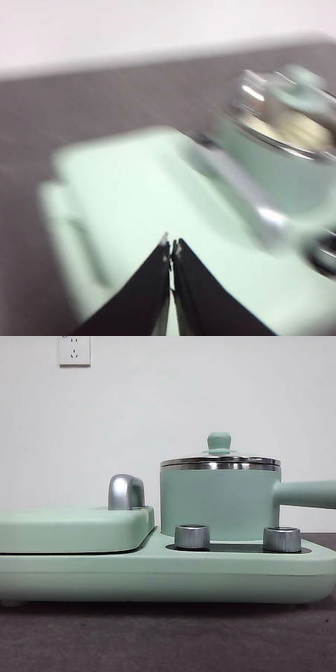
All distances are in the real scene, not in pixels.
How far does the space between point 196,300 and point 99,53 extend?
72.9 cm

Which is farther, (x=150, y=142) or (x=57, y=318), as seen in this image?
(x=150, y=142)

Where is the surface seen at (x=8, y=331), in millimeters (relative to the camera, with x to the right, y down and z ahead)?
(-147, 151, 316)

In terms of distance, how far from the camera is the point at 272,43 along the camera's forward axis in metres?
0.936

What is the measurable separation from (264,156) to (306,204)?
0.077m

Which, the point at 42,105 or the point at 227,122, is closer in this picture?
the point at 227,122

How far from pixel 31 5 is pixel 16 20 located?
3.8cm

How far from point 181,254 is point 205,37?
2.702 ft

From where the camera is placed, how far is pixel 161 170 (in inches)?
14.50

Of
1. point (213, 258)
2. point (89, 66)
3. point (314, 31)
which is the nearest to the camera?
point (213, 258)

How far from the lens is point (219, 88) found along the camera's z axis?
71.4 centimetres

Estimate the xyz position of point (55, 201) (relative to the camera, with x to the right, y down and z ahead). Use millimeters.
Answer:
(-110, 33, 335)

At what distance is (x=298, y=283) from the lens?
0.277m

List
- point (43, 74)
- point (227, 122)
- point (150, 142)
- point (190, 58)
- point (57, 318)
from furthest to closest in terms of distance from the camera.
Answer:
point (190, 58)
point (43, 74)
point (150, 142)
point (227, 122)
point (57, 318)

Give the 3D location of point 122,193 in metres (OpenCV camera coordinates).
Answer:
(-0.046, 0.026, 0.337)

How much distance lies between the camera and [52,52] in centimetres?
68.7

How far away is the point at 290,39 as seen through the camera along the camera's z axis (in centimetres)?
97.9

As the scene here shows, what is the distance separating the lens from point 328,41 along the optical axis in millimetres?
1002

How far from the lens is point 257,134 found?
341mm

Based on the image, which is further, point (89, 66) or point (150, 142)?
point (89, 66)

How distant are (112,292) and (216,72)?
614 mm

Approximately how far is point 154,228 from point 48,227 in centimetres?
16.8

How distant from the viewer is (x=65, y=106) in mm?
614
